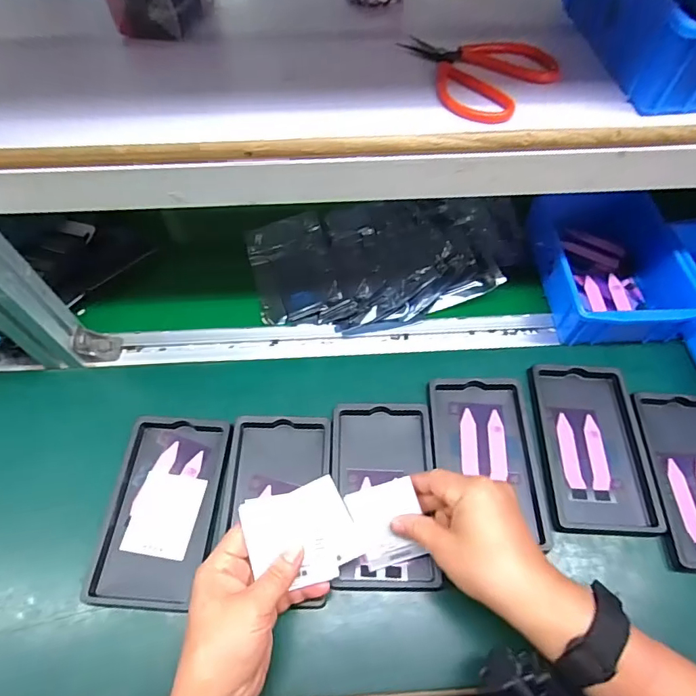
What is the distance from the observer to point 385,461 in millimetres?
479

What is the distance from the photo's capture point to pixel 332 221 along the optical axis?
56.6cm

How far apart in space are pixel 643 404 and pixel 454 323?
0.675 ft

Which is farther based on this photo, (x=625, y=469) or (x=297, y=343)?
(x=297, y=343)

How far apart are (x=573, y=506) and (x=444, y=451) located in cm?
12.0

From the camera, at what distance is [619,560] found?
1.301 ft

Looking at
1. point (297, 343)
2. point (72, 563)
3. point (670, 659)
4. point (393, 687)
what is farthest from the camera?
point (297, 343)

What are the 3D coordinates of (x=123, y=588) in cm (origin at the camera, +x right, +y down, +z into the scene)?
(-18.4, 19.7, 38.3)

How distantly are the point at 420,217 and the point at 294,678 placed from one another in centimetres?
46.4

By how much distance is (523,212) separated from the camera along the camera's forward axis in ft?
1.96

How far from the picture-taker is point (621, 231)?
0.56 meters

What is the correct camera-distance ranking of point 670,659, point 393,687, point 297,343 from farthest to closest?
point 297,343, point 393,687, point 670,659

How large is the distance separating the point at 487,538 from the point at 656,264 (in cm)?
39.1

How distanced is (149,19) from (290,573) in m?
0.45

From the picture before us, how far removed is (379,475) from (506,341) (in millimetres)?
212

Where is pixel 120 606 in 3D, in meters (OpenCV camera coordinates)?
(-0.183, 0.209, 0.377)

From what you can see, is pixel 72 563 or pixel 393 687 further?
pixel 72 563

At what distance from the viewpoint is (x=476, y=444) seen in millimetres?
445

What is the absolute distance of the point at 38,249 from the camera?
490 mm

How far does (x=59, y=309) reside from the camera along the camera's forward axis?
1.492 ft

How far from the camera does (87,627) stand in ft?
1.23

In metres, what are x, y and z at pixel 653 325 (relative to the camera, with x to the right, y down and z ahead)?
(0.310, -0.022, 0.474)

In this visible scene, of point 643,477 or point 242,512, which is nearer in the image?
point 242,512
